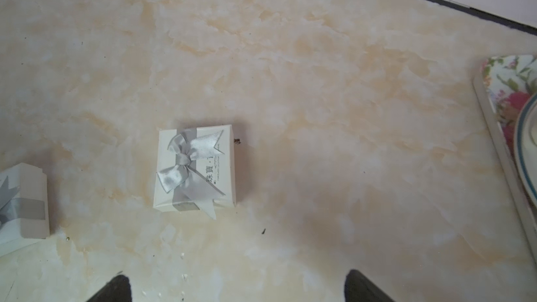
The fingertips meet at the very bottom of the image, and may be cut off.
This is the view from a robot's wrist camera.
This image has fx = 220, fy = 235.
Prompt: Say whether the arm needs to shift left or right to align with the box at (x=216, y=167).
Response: left

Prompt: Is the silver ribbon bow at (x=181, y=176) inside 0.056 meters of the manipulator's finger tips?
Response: nope

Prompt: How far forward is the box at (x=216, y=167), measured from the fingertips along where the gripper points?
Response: 125 millimeters

